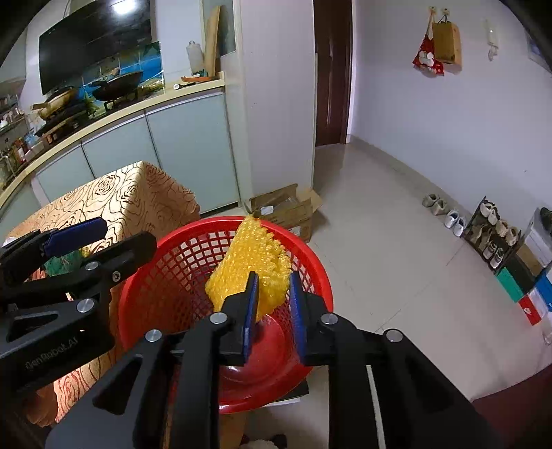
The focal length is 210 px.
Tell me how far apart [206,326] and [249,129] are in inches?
31.44

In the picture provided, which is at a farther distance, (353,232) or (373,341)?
(353,232)

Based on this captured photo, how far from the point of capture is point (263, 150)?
0.839 meters

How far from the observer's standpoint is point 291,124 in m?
0.807

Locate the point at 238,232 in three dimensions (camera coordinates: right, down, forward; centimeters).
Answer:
(-2.6, 0.4, 15.3)

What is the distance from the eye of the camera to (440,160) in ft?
3.948

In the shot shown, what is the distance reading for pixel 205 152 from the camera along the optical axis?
0.991 metres

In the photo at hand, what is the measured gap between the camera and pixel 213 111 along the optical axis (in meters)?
0.870

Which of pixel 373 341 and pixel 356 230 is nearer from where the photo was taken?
pixel 373 341

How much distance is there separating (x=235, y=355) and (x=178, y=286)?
217 millimetres

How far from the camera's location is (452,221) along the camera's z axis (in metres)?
1.063

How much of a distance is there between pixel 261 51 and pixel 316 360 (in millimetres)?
826

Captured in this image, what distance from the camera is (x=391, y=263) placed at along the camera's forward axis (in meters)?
0.966

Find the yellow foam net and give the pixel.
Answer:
(244, 254)

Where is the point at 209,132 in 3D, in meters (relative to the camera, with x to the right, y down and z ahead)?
(-0.314, -0.458, 0.930)

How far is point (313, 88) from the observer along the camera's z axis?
0.731 m

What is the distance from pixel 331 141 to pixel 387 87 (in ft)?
2.773

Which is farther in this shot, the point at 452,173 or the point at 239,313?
the point at 452,173
